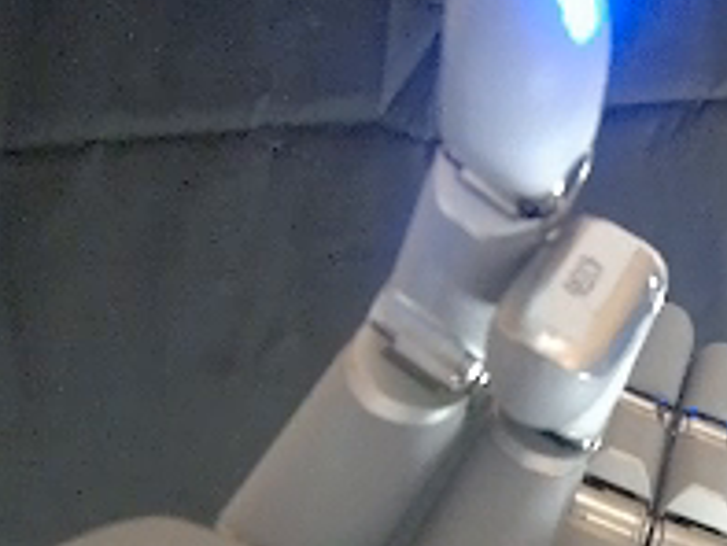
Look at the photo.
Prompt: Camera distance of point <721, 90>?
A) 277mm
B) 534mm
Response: B

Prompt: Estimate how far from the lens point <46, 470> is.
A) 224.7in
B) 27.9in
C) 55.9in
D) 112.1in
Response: B

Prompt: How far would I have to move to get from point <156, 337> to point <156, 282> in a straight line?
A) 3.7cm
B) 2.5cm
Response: A

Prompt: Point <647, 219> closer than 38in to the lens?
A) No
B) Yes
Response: B

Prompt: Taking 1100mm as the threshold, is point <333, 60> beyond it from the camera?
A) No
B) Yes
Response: A

